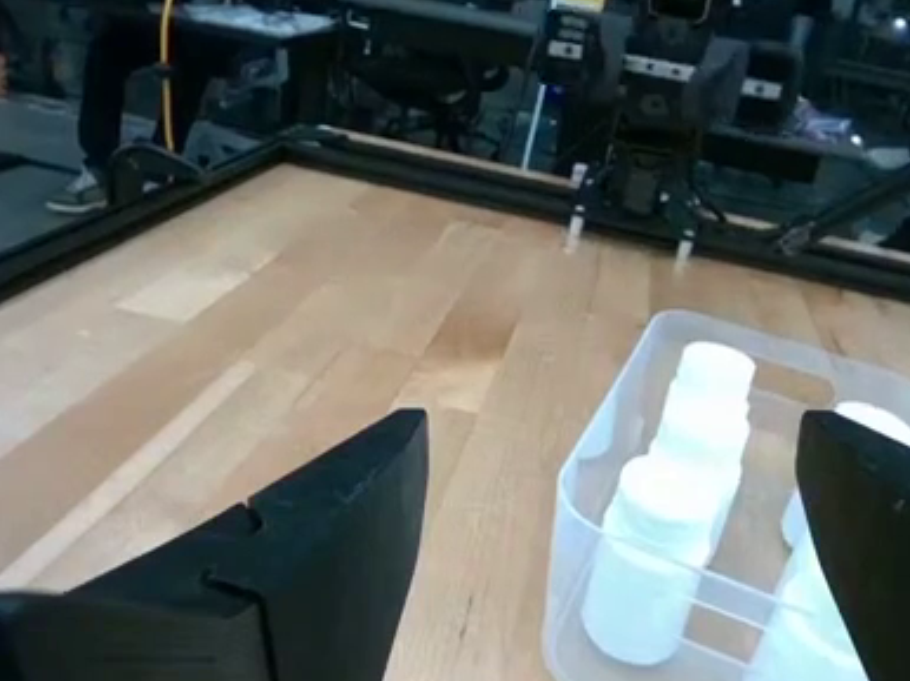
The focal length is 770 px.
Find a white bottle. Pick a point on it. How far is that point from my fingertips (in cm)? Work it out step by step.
Where the fingertips would meet: at (596, 442), depth ≈ 11.0 cm
White bottle: at (656, 521), depth ≈ 26.8 cm
Forward = object depth − fingertip depth = 26.8 − 11.0 = 15.8 cm
Right of the fingertips ≈ 3.6 cm
Down from the fingertips ≈ 5.6 cm
Distance = √(forward² + right² + down²) = √(15.8² + 3.6² + 5.6²) = 17.1 cm
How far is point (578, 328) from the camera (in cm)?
55.1
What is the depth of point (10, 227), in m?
2.62
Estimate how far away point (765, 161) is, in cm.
108.7
